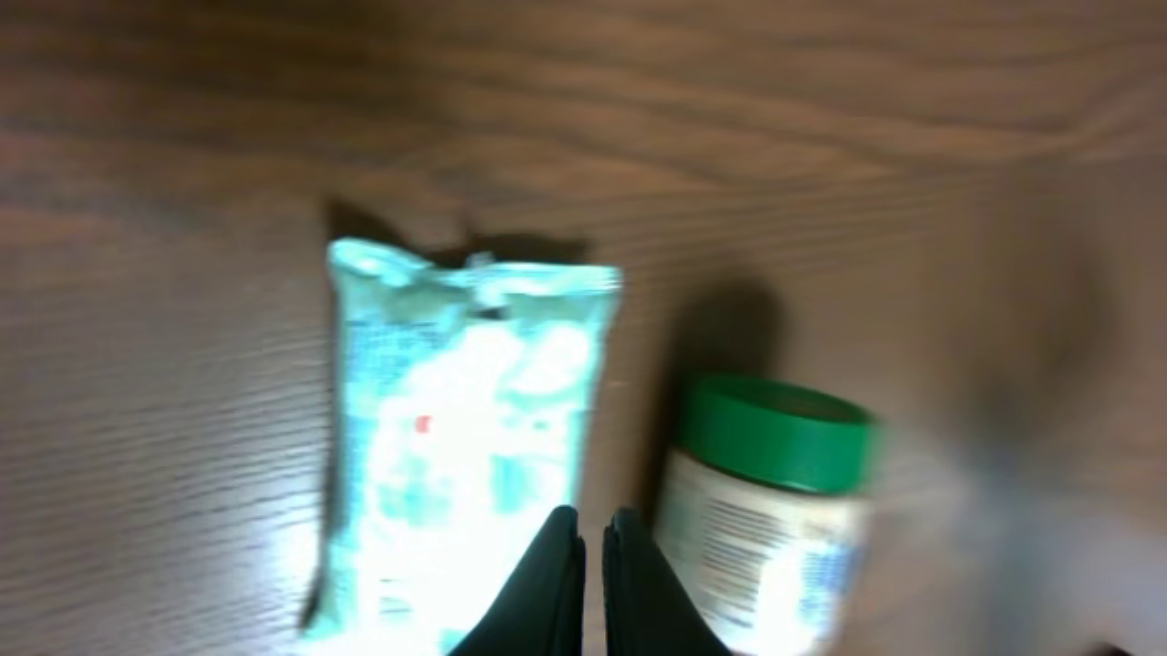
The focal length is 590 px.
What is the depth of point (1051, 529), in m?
0.391
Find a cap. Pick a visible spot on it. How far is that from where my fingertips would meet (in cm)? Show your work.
Where the fingertips would meet: at (583, 538), depth ≈ 9.5 cm
Cap: at (779, 434), depth ≈ 18.4 cm
Forward = object depth − fingertip depth = 18.4 − 9.5 = 8.9 cm
Right of the fingertips ≈ 6.0 cm
Down from the fingertips ≈ -0.1 cm
Straight-line distance = √(forward² + right² + down²) = √(8.9² + 6.0² + (-0.1)²) = 10.7 cm
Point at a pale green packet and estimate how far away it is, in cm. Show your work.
Location: (471, 343)
Edges: (340, 444), (577, 470)
Size in pixels = √((577 − 340)² + (470 − 444)²) = 238 px
True size ≈ 7.4 cm
Depth = focal length × true size / size in pixels = 590 × 7.4 / 238 = 18.3 cm
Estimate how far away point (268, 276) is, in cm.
16.3
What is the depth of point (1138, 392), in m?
0.408
